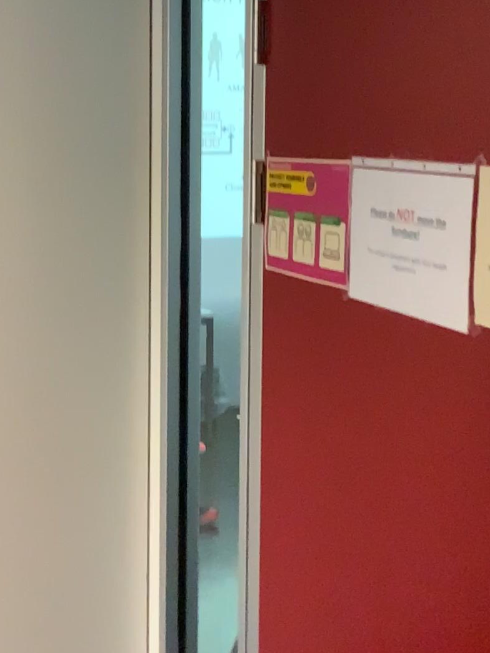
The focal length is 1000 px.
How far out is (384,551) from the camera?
1584 mm

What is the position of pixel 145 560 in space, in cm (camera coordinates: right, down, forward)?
(-25, 57, 254)

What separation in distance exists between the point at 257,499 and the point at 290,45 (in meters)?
0.88

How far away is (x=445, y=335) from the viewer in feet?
4.58

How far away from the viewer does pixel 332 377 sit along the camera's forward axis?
1.69m

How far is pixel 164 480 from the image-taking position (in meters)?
2.45

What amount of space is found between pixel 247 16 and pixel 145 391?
3.25ft

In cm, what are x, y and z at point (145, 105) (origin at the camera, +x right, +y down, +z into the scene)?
(-24, -52, 232)

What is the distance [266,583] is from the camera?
1992mm

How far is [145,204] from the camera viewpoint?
238 centimetres

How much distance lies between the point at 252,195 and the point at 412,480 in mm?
677

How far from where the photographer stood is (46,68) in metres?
2.24

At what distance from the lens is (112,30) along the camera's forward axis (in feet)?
7.52

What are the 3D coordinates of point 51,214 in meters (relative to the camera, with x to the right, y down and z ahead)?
(-0.45, -0.26, 2.31)

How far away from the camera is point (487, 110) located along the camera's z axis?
1277 millimetres
